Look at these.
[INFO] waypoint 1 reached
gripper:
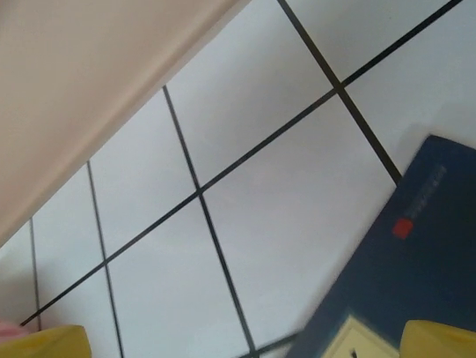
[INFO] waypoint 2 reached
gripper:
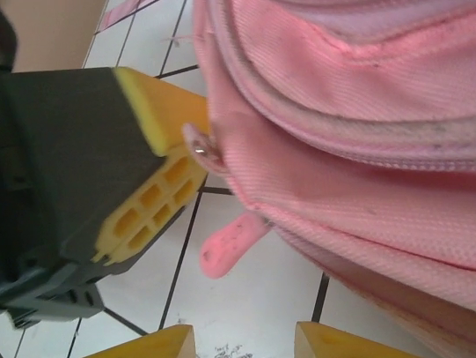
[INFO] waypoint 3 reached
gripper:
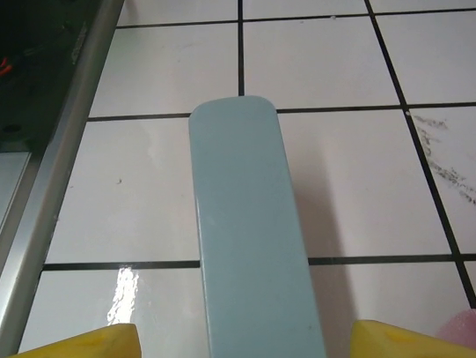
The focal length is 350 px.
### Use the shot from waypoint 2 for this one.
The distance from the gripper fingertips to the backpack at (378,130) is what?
6.2 cm, roughly.

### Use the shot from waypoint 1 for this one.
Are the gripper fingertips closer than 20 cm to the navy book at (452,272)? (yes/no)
yes

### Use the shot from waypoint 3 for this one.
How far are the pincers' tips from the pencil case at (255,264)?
The gap is 2.2 cm.

